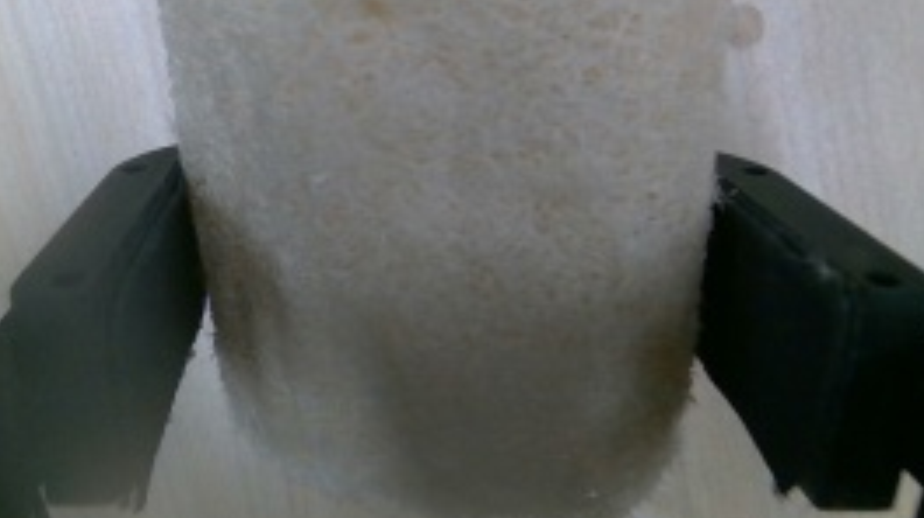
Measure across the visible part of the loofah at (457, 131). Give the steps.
Physical span: about 5.4 cm
Edge pixels: (176, 131), (719, 131)
Span in pixels = 719 - 176 = 543 px
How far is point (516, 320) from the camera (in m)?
0.072
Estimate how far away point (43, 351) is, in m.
0.067
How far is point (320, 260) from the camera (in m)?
0.074
